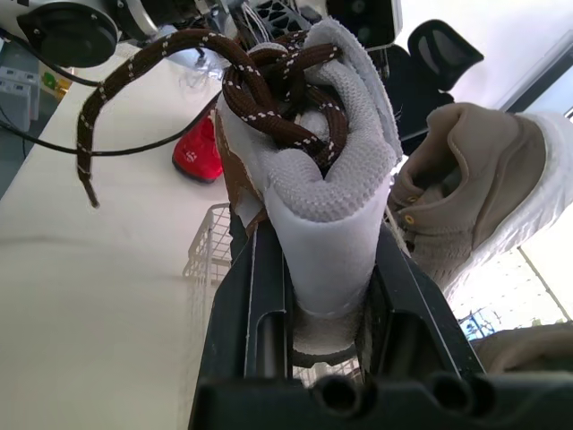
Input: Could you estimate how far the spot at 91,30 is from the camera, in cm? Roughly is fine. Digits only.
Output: 27
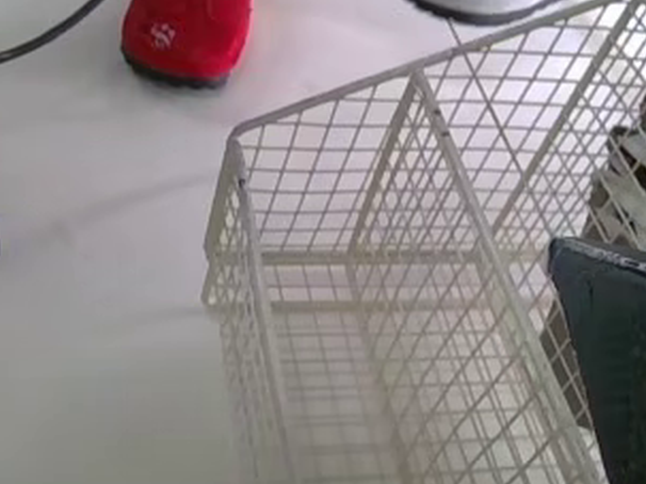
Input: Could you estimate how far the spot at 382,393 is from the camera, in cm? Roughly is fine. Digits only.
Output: 39
